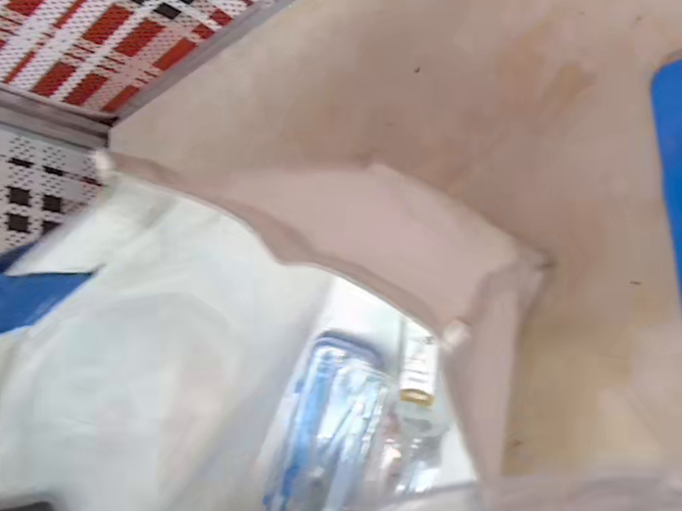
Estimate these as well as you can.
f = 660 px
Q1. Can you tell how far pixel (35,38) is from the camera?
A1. The depth is 30.8 in.

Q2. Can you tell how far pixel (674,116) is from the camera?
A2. The depth is 14.3 in.

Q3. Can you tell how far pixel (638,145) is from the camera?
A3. The depth is 15.1 in.

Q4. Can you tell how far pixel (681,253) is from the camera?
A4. The depth is 13.6 in.

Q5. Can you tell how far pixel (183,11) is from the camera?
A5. The depth is 29.3 in.

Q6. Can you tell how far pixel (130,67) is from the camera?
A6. The depth is 32.4 in.

